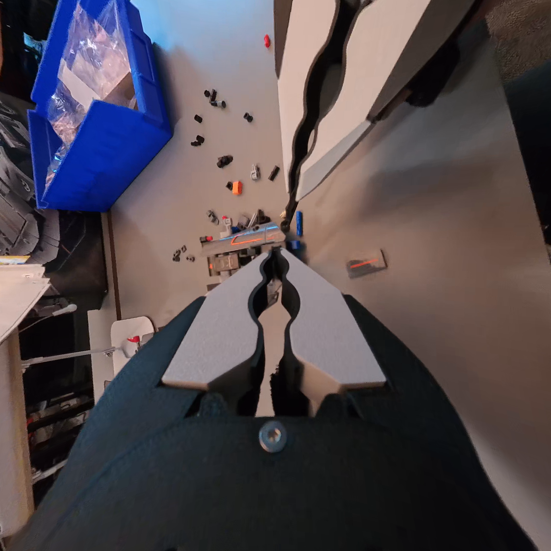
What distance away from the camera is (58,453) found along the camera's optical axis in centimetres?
135.7

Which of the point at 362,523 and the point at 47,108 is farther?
the point at 47,108

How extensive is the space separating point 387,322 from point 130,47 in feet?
1.56

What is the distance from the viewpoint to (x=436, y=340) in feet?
0.57

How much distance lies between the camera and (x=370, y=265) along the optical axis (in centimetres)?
19.5

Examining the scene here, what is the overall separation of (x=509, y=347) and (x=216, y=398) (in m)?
0.19

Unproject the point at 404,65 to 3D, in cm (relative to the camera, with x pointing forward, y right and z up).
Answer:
(9.6, 5.3, 8.7)

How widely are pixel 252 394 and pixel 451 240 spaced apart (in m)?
0.24

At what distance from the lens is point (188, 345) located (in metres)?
0.07

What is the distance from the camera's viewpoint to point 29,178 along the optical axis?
1.403 ft

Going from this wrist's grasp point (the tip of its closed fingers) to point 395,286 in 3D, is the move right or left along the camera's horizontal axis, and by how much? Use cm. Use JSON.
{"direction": "right", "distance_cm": 9.7}

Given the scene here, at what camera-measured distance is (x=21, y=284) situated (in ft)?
1.01

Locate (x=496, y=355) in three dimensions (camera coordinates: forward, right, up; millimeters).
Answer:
(154, 148, -53)

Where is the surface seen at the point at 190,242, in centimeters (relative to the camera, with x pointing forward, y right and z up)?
(33.5, -12.3, 4.8)

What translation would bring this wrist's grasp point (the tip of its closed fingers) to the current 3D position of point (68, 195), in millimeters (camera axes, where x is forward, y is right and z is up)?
(251, -361, 124)

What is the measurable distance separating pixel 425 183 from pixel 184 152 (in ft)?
1.04

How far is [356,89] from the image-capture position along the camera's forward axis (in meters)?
0.11

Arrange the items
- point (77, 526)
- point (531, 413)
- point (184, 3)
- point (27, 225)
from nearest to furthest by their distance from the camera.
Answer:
1. point (77, 526)
2. point (531, 413)
3. point (184, 3)
4. point (27, 225)

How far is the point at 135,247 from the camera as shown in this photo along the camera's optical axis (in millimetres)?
424

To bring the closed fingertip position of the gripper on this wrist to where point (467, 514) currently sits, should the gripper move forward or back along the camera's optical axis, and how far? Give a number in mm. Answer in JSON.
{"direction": "back", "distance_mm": 112}

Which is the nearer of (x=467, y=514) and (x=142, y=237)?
(x=467, y=514)

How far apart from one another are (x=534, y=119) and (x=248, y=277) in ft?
0.90

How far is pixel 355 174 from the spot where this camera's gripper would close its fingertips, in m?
0.11

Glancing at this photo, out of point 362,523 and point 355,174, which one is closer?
point 362,523

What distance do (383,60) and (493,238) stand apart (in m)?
0.13

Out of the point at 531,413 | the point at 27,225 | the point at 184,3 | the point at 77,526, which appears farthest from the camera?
the point at 27,225

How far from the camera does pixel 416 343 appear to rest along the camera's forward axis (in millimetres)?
180
